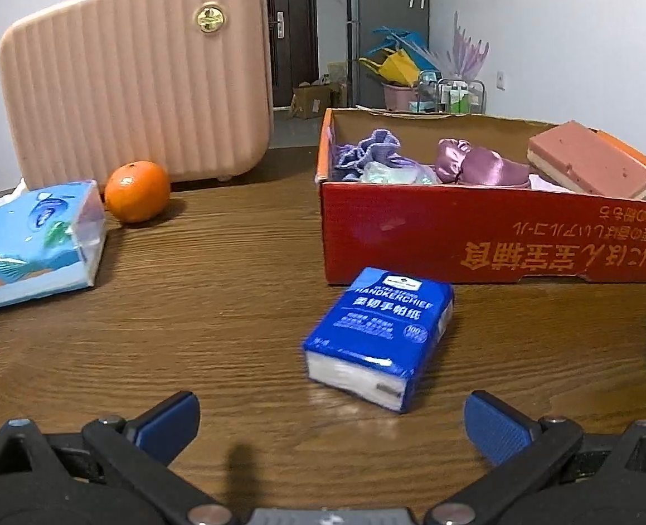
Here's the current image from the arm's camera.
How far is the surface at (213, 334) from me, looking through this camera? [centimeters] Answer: 23.2 cm
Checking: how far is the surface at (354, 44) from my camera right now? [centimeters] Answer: 260.4 cm
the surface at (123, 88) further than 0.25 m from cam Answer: yep
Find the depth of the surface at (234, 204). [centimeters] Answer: 38.8 cm
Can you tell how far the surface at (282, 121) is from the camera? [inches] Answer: 155.0 in
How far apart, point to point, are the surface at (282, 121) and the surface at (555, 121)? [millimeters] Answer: 3075 mm
